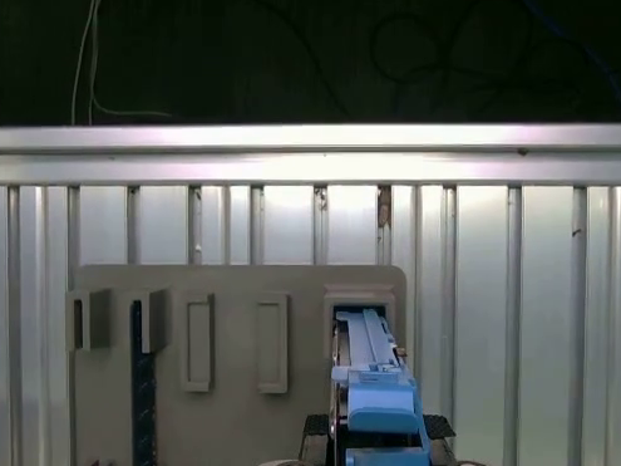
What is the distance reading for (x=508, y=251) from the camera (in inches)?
11.81

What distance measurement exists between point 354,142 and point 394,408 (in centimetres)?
20.5

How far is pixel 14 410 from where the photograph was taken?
32.9 centimetres

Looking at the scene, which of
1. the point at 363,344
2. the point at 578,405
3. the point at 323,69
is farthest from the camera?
the point at 323,69

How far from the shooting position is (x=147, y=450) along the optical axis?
299mm

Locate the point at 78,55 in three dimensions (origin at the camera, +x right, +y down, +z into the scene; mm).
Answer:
(-548, -419, 1213)

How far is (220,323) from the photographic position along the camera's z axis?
30.5 cm

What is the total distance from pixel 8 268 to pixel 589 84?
1.17 meters

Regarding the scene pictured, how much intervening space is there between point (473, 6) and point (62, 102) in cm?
98.3

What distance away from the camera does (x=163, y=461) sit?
0.31 metres

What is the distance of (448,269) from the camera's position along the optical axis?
0.996 ft

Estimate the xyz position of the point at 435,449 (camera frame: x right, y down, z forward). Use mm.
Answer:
(35, 60, 134)

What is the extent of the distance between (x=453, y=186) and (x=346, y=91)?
88.4cm

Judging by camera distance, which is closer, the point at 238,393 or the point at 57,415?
the point at 238,393

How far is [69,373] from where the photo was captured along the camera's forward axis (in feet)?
1.06

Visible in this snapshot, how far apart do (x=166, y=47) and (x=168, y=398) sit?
1057 millimetres

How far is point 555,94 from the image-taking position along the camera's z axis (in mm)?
1089

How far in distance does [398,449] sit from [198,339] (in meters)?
0.20

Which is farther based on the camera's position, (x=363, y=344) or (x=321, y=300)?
(x=321, y=300)

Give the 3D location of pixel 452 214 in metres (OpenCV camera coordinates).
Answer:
(0.088, -0.012, 0.305)

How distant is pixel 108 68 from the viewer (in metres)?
1.20

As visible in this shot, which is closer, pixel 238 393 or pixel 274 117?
pixel 238 393

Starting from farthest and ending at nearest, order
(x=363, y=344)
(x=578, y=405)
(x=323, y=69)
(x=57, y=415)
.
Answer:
(x=323, y=69) > (x=57, y=415) > (x=578, y=405) > (x=363, y=344)
